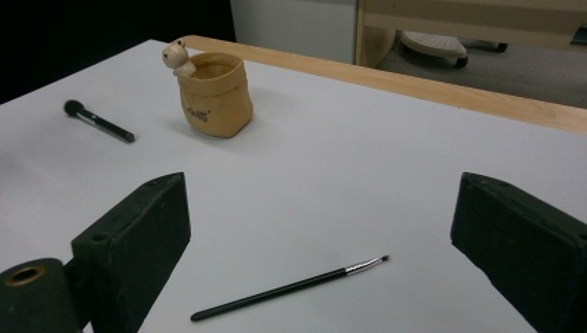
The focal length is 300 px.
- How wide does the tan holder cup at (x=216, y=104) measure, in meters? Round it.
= 0.08
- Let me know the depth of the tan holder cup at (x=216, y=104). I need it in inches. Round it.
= 13
